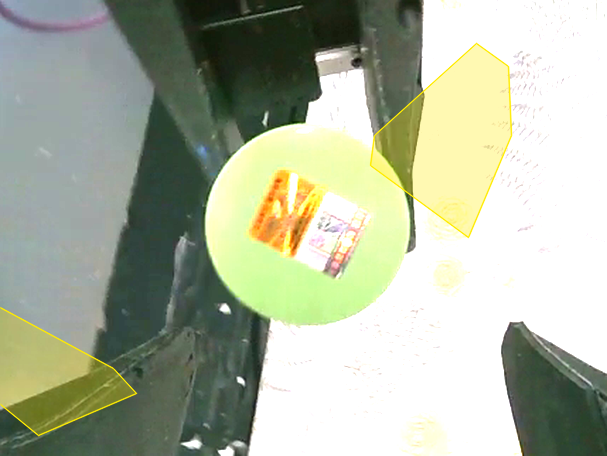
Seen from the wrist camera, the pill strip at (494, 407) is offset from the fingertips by 87 millimetres right.
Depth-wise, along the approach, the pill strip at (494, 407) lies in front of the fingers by 74 millimetres.
